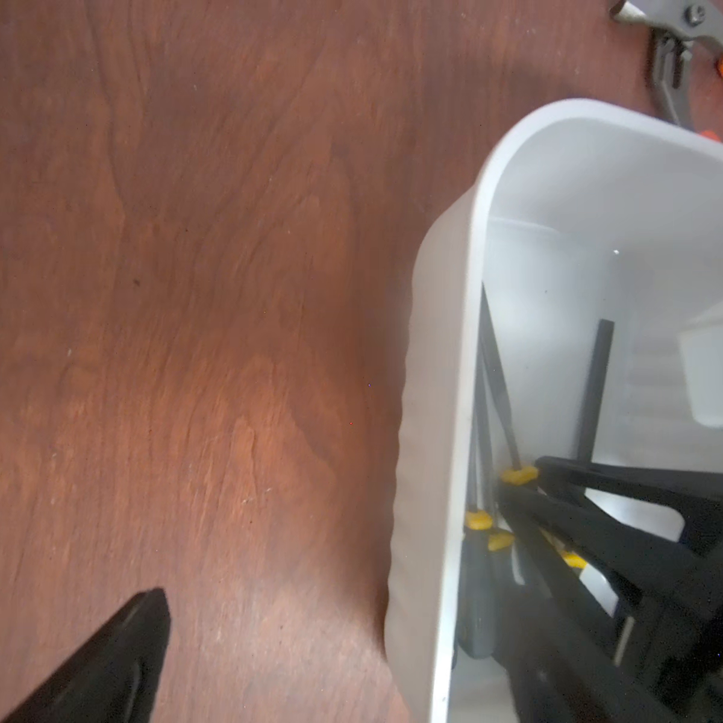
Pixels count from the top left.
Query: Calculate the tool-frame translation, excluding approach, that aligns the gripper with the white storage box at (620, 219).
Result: right by 5.6 in / up by 2.2 in
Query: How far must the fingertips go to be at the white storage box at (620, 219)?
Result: 8.5 in
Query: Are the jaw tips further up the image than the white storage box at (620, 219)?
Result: no
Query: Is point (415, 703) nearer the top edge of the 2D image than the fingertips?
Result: no
